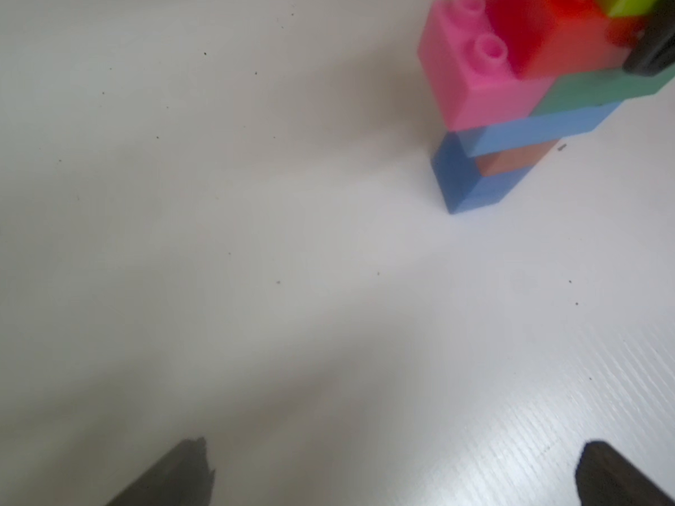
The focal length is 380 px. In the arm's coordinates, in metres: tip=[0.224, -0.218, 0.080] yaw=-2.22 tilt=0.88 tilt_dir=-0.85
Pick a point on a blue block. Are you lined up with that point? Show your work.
Blue block: at (540, 128)
Spot straight below the gripper: (357, 440)
Gap right in the image ≈ 0.054 m
Gap up in the image ≈ 0.100 m
Image right, in the arm's axes = (cos(yaw), sin(yaw)) = (cos(-2.22), sin(-2.22)) = (-0.605, -0.797)
Image up, in the arm's axes = (-sin(yaw), cos(yaw)) = (0.797, -0.605)
Move = gap right × image right + gap up × image up = 0.054 × (-0.605, -0.797) + 0.100 × (0.797, -0.605) = (0.047, -0.104) m
Target = tip + move = (0.224, -0.218) + (0.047, -0.104) = (0.271, -0.322) m
Distance to move = √(0.047² + (-0.104)²) = 0.114 m
Lined up (within 0.02 m)? 0.114 ≥ 0.02, so no
